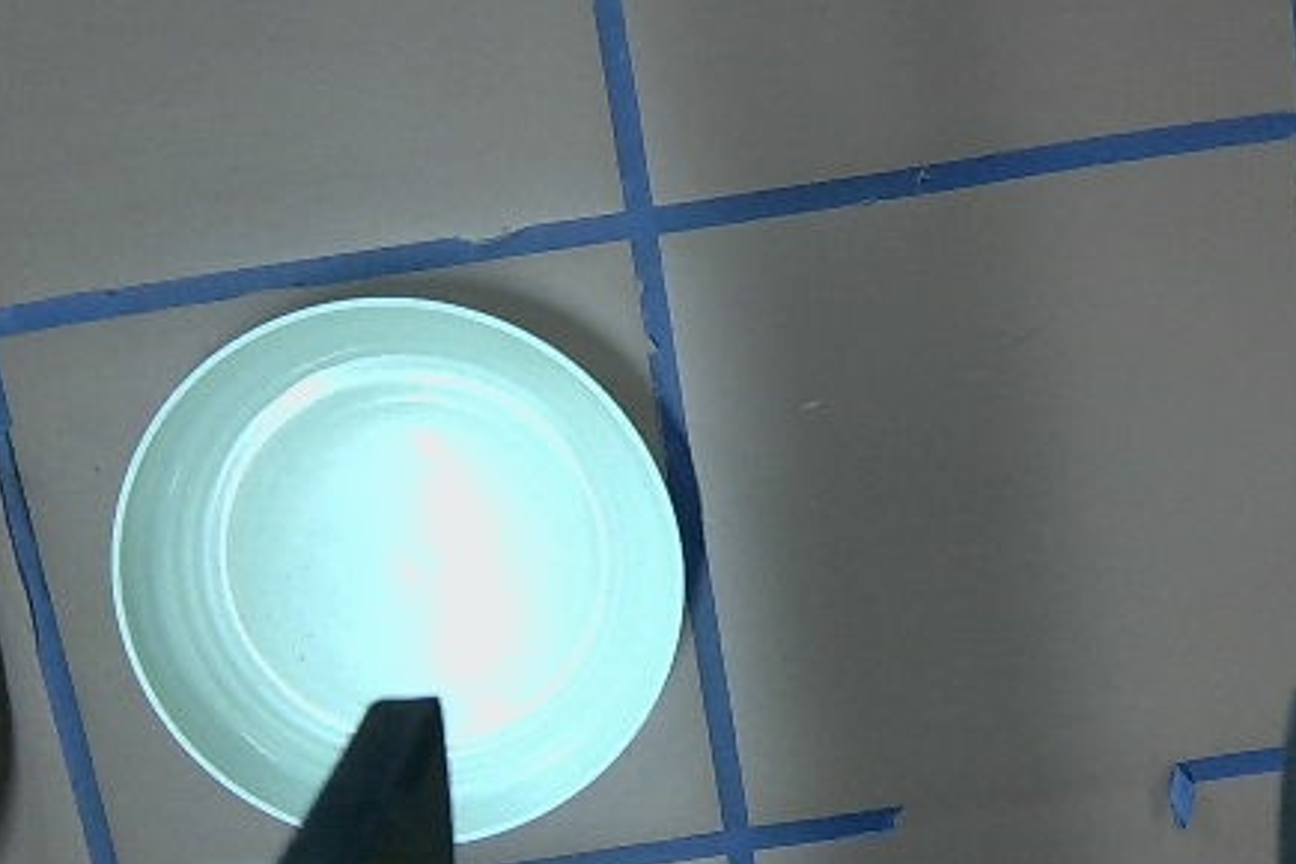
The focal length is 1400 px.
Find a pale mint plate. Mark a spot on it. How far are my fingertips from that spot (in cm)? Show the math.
Where the fingertips would meet: at (863, 731), depth ≈ 15.9 cm
Pale mint plate: at (385, 502), depth ≈ 49.7 cm
Forward = object depth − fingertip depth = 49.7 − 15.9 = 33.8 cm
Right of the fingertips ≈ -14.6 cm
Down from the fingertips ≈ 0.0 cm
Distance = √(forward² + right² + down²) = √(33.8² + (-14.6)² + 0.0²) = 36.8 cm
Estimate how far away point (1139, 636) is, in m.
0.52
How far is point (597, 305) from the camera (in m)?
0.49
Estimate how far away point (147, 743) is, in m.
0.52
